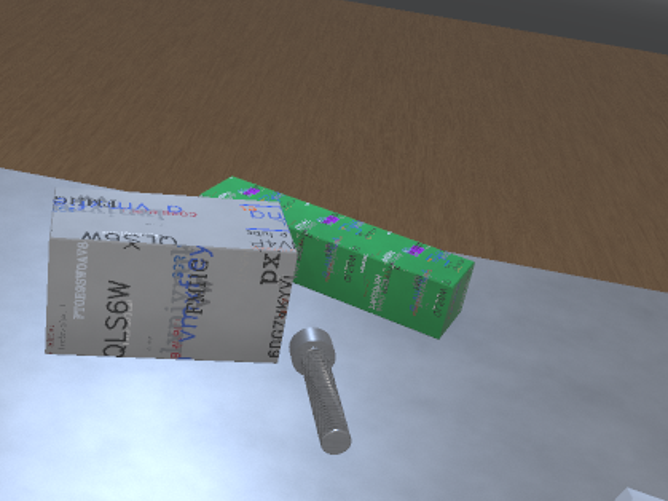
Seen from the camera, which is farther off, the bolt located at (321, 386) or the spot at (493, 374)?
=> The spot at (493, 374)
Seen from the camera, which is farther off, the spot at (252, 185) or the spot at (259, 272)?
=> The spot at (252, 185)
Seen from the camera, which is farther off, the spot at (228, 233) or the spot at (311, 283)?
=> The spot at (311, 283)
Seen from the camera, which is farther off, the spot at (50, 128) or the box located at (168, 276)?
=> The spot at (50, 128)
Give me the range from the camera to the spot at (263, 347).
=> About 0.537 metres
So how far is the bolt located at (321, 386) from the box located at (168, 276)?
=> About 0.100 metres
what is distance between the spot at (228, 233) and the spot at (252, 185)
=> About 0.152 metres
